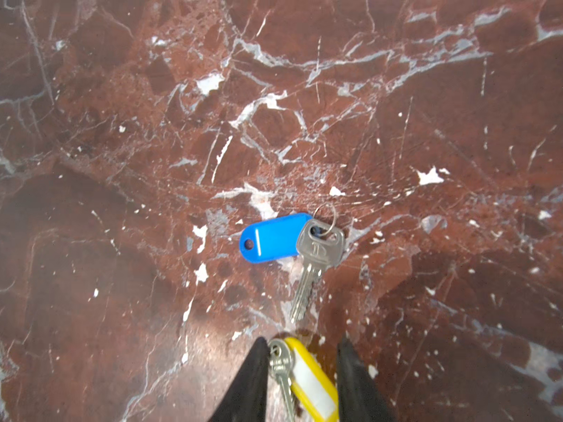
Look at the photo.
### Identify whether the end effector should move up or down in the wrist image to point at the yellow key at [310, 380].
down

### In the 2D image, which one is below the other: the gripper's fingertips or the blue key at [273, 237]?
the gripper's fingertips

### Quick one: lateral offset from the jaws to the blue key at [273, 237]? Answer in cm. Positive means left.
1.3

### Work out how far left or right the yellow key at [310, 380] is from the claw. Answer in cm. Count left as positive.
-0.6

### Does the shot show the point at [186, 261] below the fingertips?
no

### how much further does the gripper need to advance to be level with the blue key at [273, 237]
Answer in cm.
5.5

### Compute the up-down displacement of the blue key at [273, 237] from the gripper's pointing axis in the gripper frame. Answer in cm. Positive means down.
-1.3

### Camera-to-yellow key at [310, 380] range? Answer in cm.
11.4

